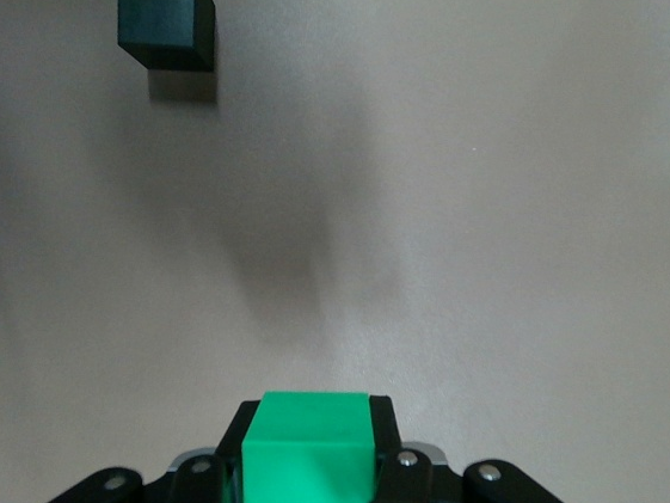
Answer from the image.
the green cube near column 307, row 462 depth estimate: 11.9 cm.
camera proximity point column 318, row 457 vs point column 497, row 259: Point column 318, row 457.
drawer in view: NO.
